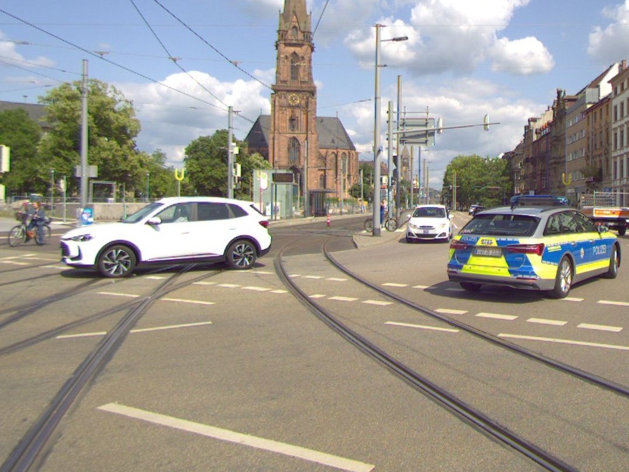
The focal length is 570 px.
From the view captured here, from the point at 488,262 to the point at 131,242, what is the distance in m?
7.75

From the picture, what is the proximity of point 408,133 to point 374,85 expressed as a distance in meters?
7.47

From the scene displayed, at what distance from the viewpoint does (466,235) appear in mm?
8506

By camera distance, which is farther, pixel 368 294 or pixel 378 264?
pixel 378 264

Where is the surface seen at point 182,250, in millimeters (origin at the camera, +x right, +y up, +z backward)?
(-2790, -280, -13204)

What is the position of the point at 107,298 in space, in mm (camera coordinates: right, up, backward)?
(-3167, -910, -9751)

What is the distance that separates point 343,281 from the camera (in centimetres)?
1086

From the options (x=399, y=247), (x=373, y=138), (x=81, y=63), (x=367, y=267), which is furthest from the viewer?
(x=81, y=63)

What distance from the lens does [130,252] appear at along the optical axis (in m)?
12.8

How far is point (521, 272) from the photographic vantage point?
7995mm

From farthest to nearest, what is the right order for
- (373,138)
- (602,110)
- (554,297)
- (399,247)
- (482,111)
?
(602,110) > (482,111) > (373,138) > (399,247) > (554,297)

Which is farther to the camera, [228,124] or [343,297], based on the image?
[228,124]

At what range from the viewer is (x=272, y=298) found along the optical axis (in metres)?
9.23

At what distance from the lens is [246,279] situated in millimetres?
11460

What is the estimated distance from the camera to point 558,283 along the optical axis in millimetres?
8535

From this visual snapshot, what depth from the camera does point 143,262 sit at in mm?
12806

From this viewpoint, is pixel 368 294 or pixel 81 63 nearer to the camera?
pixel 368 294

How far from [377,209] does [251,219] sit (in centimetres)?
1773

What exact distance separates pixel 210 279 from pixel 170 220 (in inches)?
85.3

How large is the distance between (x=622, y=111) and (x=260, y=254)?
2430 inches

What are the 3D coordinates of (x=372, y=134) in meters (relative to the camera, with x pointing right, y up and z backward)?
(2.58, 4.28, -25.03)

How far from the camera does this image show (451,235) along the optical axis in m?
8.78

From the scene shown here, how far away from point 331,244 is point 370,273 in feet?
26.4
